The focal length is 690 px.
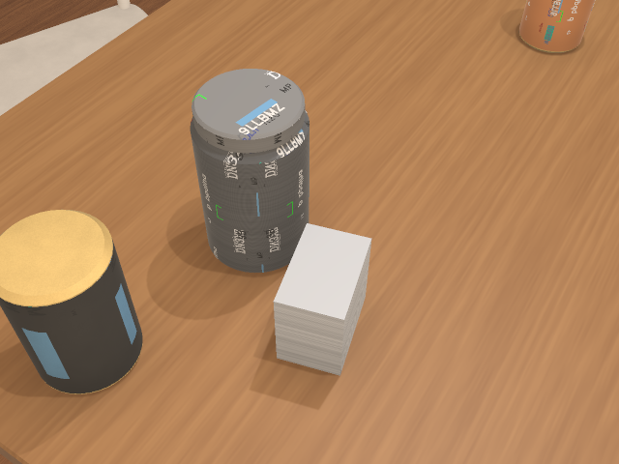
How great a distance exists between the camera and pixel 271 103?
45.3 centimetres

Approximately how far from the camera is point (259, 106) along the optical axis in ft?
1.481

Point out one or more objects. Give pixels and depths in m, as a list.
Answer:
- block (321,298): 0.436 m

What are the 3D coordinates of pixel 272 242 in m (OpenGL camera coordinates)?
(-0.027, -0.007, -0.505)

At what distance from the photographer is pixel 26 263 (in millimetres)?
400

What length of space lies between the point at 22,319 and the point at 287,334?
164 mm

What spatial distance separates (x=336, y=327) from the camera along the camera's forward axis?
1.425ft

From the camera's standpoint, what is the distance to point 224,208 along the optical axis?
481 millimetres

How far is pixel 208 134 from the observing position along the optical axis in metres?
0.441

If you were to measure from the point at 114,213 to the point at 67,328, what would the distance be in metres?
0.187

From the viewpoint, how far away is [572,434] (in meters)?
0.449

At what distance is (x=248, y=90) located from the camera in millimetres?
463

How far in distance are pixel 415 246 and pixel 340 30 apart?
0.315 m

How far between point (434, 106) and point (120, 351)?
38.6cm

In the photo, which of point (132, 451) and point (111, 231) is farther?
point (111, 231)

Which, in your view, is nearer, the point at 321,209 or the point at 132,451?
the point at 132,451

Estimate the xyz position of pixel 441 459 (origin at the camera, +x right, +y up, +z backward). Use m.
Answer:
(0.084, -0.144, -0.437)

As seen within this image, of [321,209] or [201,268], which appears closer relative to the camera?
[201,268]
